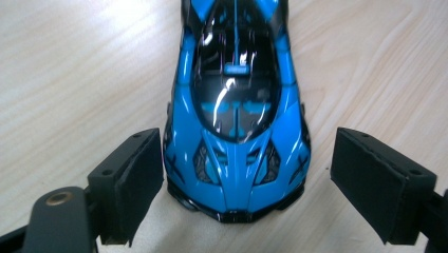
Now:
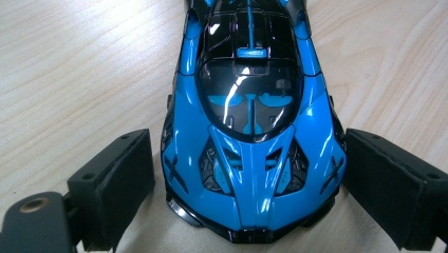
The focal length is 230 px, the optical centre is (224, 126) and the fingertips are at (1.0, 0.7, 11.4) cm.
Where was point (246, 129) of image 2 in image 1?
[231, 132]
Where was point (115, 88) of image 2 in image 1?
[121, 92]
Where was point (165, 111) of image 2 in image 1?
[165, 114]
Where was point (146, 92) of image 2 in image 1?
[148, 96]
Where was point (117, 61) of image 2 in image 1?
[122, 67]
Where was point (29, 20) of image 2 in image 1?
[40, 28]
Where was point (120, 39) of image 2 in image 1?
[124, 46]
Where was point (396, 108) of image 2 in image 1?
[364, 110]
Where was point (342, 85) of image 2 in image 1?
[319, 90]
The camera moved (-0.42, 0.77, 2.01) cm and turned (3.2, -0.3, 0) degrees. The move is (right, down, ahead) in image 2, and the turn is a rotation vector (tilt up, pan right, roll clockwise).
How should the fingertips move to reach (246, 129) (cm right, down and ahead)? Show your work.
In image 1: (231, 132)
Lens distortion: small
Without the rotation = (231, 132) rotated by (-3.2, 0.3, 0) degrees = (232, 145)
Shift in y = 145 - 129 = 16 px
Pixels from centre = 145 - 126 = 19 px
Depth = (focal length * move down - pixels from centre * move ahead) / shift = (230 * 0.77 - 19 * 2.01) / 16 = (177.1 - 38.19) / 16 = 138.91 / 16 = 8.7 cm
Right of the camera = (x - centre x) * depth / focal length = (246 - 224) * 8.7 / 230 = 0.8 cm
Down from the camera = (y - centre y) * depth / focal length = (129 - 126) * 8.7 / 230 = 0.1 cm
From the fingertips = (right, down, depth) - fingertips = (0.8, 0.1, 8.7) - (1.0, 0.7, 11.4) = (-0.2, -0.6, -2.7) cm
Would closing now pinch that exact spot? maybe
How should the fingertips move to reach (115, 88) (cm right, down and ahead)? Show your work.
In image 1: (121, 92)
Lens distortion: small
Without the rotation = (121, 92) rotated by (-3.2, 0.3, 0) degrees = (123, 105)
Shift in y = 105 - 88 = 17 px
Pixels from centre = 105 - 126 = -21 px
Depth = (focal length * move down - pixels from centre * move ahead) / shift = (230 * 0.77 - (-21) * 2.01) / 17 = (177.1 - (-42.21)) / 17 = 219.31 / 17 = 12.9 cm
Right of the camera = (x - centre x) * depth / focal length = (115 - 224) * 12.9 / 230 = -6.1 cm
Down from the camera = (y - centre y) * depth / focal length = (88 - 126) * 12.9 / 230 = -2.1 cm
From the fingertips = (right, down, depth) - fingertips = (-6.1, -2.1, 12.9) - (1.0, 0.7, 11.4) = (-7.1, -2.8, 1.5) cm
Would closing now pinch that exact spot? no
